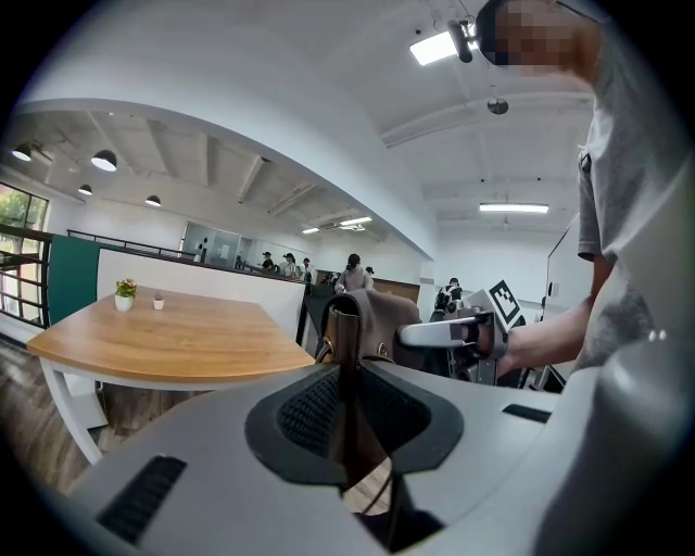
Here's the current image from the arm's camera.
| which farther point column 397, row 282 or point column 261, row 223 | point column 261, row 223 |
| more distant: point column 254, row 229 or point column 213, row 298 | point column 254, row 229 |
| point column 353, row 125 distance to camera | 1.81 metres |
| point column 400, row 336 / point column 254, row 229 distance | 7.13 metres |
